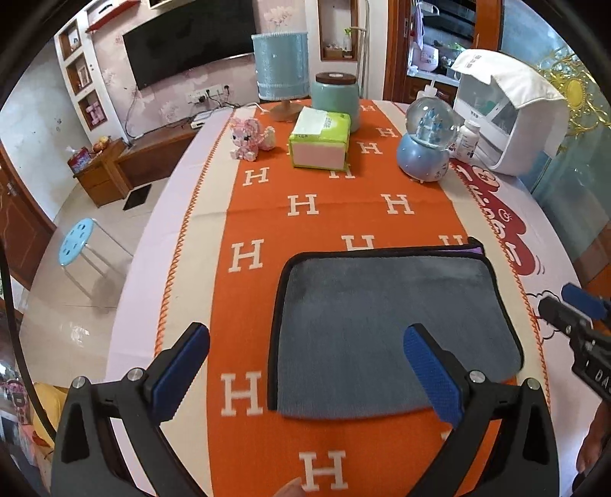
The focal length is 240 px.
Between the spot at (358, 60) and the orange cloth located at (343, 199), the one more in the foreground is the orange cloth located at (343, 199).
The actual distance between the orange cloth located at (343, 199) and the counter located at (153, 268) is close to 31 cm.
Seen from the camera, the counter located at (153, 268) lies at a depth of 30 cm.
